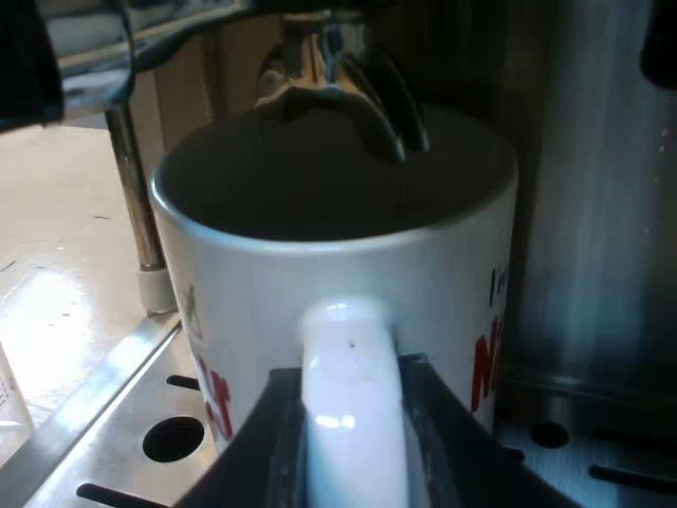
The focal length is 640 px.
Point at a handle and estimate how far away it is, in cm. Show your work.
Position in the image: (351, 388)
Edges: (305, 406), (401, 401)
Size in the image = sqrt((401 - 305)^2 + (406 - 401)^2) = 96 px
Physical size: about 1.5 cm
Depth = focal length * physical size / size in the image = 640 * 1.5 / 96 = 10.0 cm
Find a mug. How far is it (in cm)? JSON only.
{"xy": [330, 259], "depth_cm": 11.5}
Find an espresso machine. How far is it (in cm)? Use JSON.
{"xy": [572, 78], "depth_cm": 15.8}
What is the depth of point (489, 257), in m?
0.138
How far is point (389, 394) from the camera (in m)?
0.100
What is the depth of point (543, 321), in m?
0.199
